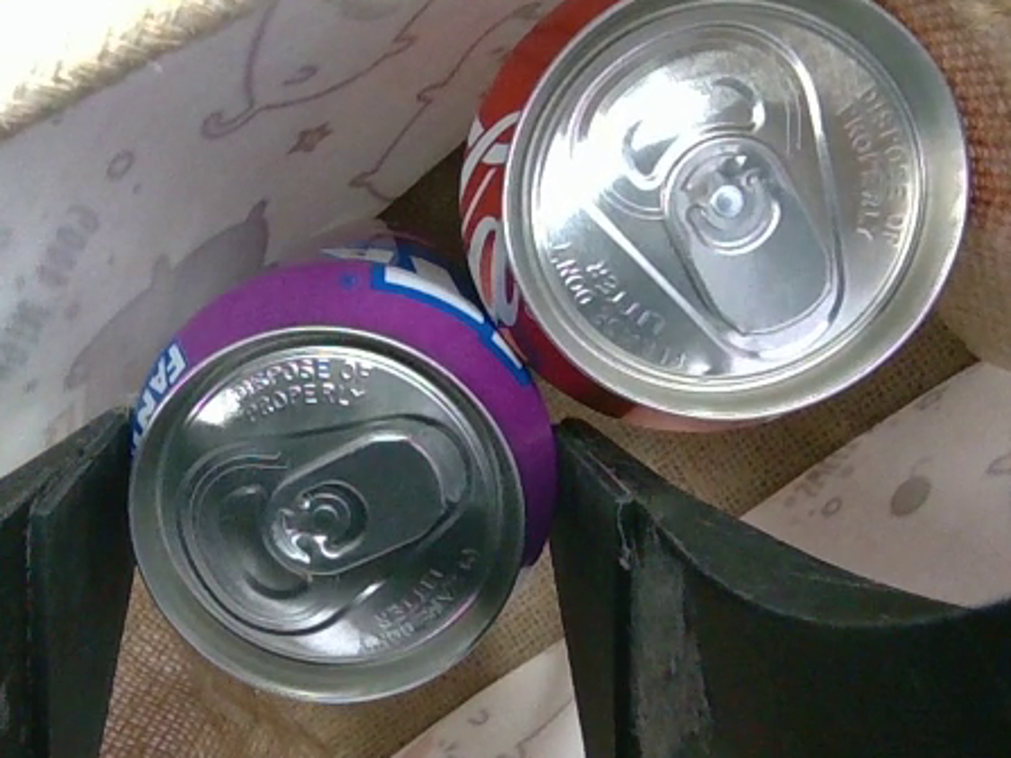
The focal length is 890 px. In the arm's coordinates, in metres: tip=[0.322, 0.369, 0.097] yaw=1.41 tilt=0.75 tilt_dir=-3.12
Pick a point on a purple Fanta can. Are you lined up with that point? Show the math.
Purple Fanta can: at (340, 505)
Spot straight below the gripper: (367, 424)
Gap right in the picture ≈ 0.003 m
Gap up in the picture ≈ -0.001 m
Picture right, in the arm's axes = (cos(yaw), sin(yaw)) = (cos(1.41), sin(1.41)) = (0.160, 0.987)
Picture up, in the arm's axes = (-sin(yaw), cos(yaw)) = (-0.987, 0.160)
Move = gap right · picture right + gap up · picture up = 0.003 · (0.160, 0.987) + (-0.001) · (-0.987, 0.160) = (0.001, 0.003) m
Goal = tip + move = (0.322, 0.369) + (0.001, 0.003) = (0.323, 0.372) m
Distance to move = √(0.001² + 0.003²) = 0.003 m
Lined up (within 0.02 m)? 0.003 < 0.02, so yes
